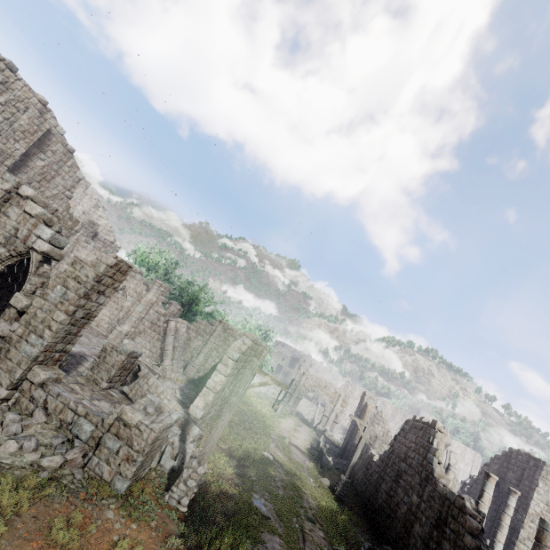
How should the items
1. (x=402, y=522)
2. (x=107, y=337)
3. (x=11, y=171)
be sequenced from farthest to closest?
1. (x=107, y=337)
2. (x=11, y=171)
3. (x=402, y=522)

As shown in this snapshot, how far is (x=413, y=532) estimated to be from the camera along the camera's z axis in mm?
13032

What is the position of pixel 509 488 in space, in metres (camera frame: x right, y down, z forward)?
(14.13, 12.87, 16.93)

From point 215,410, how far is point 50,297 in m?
12.9

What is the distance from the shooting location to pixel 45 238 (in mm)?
10556

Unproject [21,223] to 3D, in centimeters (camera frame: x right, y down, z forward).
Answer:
(-959, -193, 1084)

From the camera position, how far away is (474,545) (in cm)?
983

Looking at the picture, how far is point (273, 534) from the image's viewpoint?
990cm

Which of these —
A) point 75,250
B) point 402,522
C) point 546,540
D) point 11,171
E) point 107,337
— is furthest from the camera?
point 75,250

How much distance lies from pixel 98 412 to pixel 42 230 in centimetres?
693

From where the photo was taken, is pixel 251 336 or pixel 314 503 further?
pixel 251 336

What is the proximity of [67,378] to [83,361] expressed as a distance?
10.8 ft

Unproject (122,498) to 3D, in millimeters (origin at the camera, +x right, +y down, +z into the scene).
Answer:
(-4098, 6022, 7592)

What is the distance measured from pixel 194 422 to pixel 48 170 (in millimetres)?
21627

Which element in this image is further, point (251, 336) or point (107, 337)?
point (107, 337)

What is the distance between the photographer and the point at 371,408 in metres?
29.3

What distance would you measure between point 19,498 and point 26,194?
10.4 m

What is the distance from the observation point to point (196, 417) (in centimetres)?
1429

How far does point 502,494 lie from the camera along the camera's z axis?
21269 millimetres

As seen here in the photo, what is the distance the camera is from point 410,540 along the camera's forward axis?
1298 cm

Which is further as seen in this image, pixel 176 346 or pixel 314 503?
pixel 176 346

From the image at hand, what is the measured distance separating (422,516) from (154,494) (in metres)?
12.3

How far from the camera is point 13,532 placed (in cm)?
545
